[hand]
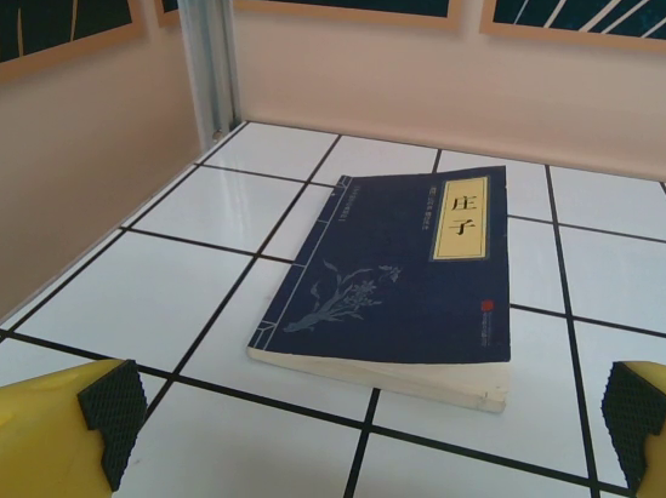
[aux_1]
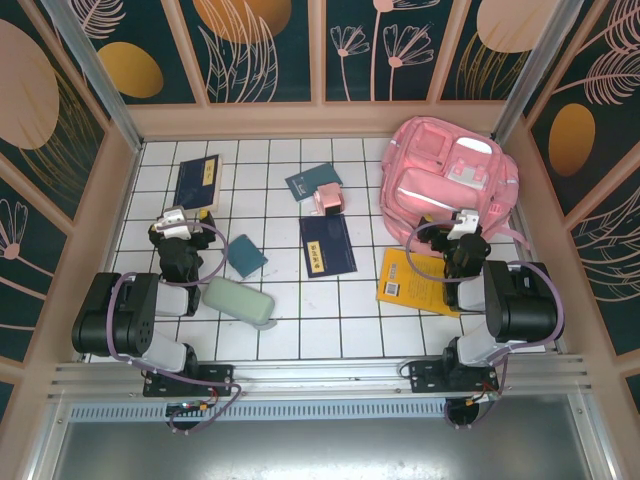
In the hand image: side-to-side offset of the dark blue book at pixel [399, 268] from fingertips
right by 0.017 meters

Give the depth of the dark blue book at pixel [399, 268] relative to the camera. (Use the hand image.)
about 0.281 meters

